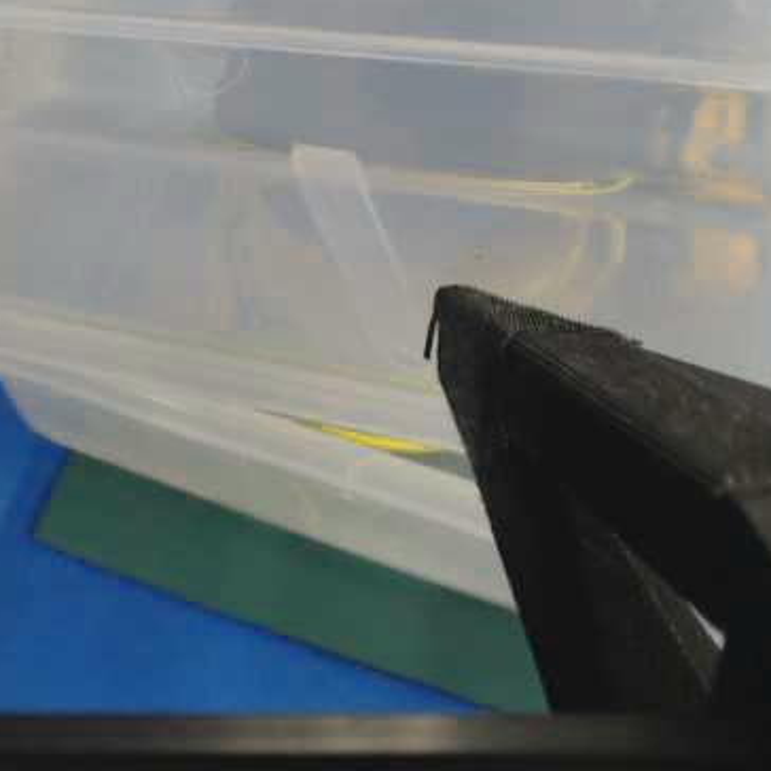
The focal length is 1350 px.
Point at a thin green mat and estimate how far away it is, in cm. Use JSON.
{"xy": [282, 568], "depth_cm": 30.7}
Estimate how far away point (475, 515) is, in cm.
23.6
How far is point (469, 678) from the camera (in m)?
0.293
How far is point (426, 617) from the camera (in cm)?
30.0
